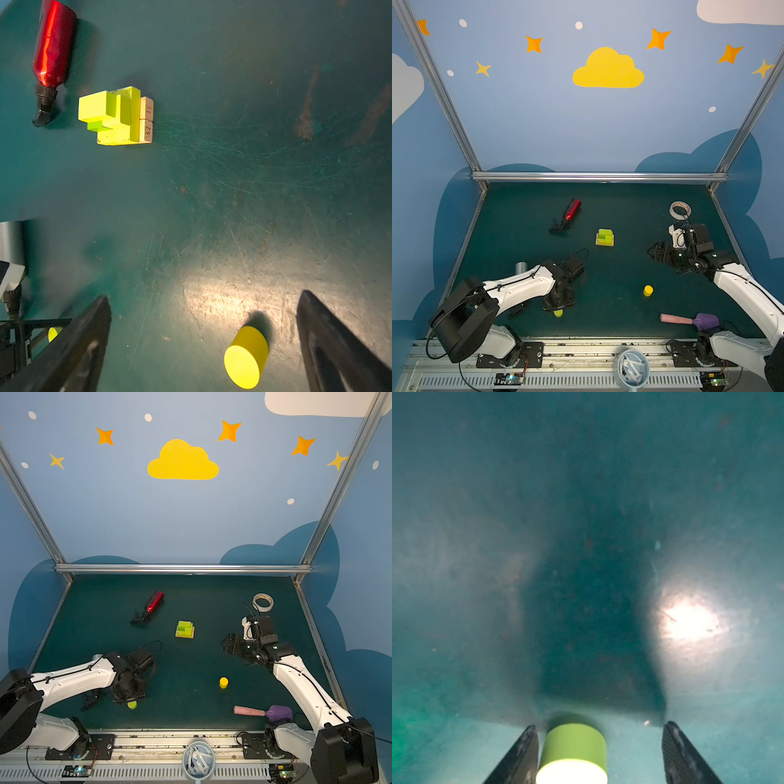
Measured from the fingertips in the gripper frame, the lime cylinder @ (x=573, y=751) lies 1.0 cm left, 0.3 cm down and 0.7 cm back.
